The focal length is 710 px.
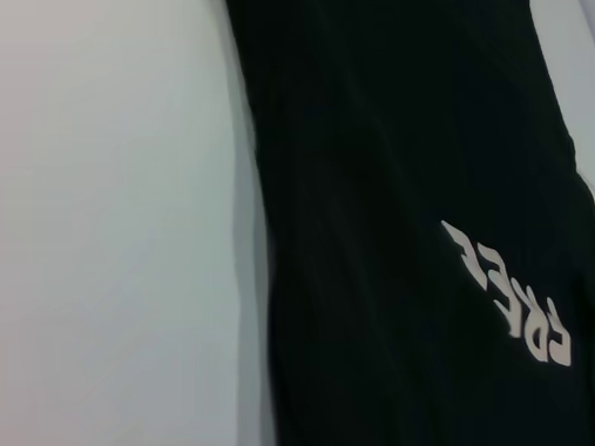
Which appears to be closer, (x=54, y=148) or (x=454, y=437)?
(x=54, y=148)

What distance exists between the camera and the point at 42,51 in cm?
20.4

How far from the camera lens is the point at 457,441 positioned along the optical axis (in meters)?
0.297

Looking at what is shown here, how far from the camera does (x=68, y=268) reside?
181 millimetres

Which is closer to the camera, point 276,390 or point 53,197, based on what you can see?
point 53,197

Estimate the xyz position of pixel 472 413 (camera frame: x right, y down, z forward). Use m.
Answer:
(0.078, 0.085, 0.318)

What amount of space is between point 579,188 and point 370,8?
33.3 cm

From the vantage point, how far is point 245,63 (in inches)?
11.36

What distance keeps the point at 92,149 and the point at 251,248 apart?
0.066 meters

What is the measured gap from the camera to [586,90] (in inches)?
36.55

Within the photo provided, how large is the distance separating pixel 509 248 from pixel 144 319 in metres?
0.315

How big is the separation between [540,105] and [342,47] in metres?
0.365

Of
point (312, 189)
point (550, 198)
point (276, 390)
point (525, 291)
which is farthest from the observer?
point (550, 198)

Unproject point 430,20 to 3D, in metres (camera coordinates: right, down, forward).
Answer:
(0.091, -0.139, 0.500)

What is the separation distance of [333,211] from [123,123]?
0.299 feet

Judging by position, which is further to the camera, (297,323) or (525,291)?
(525,291)

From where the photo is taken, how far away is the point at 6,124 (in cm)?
18.4

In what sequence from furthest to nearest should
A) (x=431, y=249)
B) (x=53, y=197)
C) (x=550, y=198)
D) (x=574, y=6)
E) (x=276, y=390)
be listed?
1. (x=574, y=6)
2. (x=550, y=198)
3. (x=431, y=249)
4. (x=276, y=390)
5. (x=53, y=197)

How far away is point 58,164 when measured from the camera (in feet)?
0.629

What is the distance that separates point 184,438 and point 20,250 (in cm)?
6.5

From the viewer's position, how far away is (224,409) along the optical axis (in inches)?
8.04

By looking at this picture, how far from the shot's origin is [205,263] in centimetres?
22.3

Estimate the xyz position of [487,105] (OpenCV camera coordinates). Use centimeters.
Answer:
(14.1, -8.7, 53.8)
